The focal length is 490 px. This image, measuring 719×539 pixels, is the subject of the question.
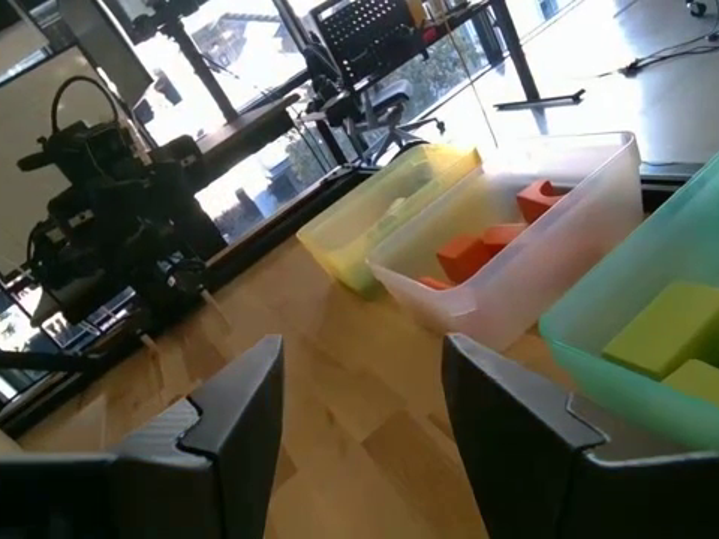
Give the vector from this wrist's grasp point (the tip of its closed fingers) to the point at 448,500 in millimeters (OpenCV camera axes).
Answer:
(46, 106, 155)

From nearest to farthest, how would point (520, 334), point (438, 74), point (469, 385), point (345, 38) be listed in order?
point (469, 385), point (520, 334), point (345, 38), point (438, 74)

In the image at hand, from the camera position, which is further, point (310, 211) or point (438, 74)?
point (438, 74)

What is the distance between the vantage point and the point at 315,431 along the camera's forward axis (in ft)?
1.195

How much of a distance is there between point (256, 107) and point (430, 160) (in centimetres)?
106.5

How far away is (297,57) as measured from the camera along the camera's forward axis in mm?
3115

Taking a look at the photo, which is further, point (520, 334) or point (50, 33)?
point (50, 33)

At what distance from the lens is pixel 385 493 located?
28.9cm

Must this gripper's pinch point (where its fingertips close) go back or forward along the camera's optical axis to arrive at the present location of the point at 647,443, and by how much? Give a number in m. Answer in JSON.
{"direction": "back", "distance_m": 0.047}

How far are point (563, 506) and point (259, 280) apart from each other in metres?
0.647

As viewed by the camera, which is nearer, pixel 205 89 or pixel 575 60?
pixel 205 89

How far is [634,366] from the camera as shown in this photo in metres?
0.245

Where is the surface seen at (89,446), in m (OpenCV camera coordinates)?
(-0.307, 0.202, 0.524)

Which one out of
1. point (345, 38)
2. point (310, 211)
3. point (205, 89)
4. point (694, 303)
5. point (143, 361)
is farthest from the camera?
point (345, 38)

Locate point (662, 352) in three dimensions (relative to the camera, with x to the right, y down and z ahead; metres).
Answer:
(0.144, 0.040, 0.242)

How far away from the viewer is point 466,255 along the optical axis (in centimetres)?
41.1

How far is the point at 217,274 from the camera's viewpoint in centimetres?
75.4

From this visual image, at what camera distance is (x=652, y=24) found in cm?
341.4

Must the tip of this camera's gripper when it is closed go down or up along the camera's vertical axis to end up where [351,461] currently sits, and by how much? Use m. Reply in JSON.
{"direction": "down", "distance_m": 0.109}

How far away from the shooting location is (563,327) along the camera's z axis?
0.254 meters

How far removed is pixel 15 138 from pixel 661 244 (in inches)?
118.58

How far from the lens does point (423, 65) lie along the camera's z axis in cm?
345.6

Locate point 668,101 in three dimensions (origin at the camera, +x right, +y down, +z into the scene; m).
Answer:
(1.520, -0.833, 2.517)

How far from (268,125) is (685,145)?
70.35 inches

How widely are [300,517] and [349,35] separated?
8.033 feet

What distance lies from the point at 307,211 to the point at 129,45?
0.872 meters

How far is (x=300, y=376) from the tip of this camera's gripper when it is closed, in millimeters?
339
